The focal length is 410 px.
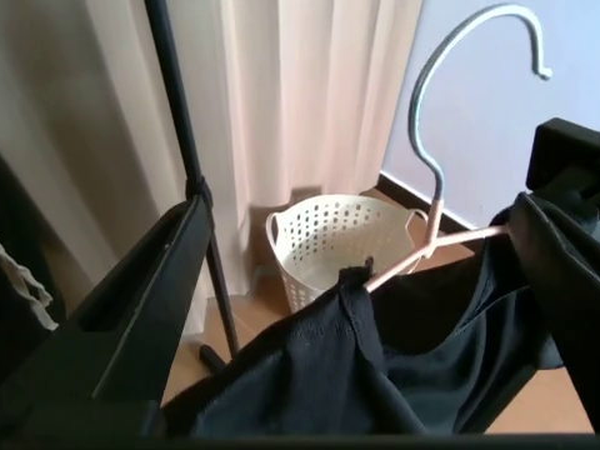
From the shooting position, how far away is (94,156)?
0.726 m

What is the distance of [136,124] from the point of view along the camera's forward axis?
2.416 feet

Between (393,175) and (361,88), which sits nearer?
(361,88)

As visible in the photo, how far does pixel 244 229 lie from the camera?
1.173 meters

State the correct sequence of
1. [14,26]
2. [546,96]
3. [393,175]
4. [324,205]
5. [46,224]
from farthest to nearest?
[393,175] > [324,205] > [546,96] > [46,224] > [14,26]

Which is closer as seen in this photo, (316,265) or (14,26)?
(14,26)

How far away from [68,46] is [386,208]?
935 millimetres

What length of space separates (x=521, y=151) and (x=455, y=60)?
347 millimetres

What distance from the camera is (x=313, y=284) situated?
4.633 feet

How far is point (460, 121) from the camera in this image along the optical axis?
130.1cm

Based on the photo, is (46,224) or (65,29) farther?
(46,224)

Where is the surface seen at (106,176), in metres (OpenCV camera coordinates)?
(-0.352, -0.088, 0.767)

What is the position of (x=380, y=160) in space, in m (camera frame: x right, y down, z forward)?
(0.333, -0.265, 1.646)

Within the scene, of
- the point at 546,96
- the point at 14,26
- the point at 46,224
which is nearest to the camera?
the point at 14,26

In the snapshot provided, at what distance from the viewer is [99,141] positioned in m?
0.704

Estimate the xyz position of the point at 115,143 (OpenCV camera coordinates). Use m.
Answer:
(-0.314, -0.140, 0.716)

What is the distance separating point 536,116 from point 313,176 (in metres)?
0.694

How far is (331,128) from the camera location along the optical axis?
125.0cm

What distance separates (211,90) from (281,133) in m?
0.263

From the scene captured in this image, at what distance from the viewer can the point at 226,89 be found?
2.684 ft

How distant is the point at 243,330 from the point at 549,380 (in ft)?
3.189

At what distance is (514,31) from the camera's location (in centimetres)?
103.8

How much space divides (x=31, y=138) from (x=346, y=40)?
755 mm
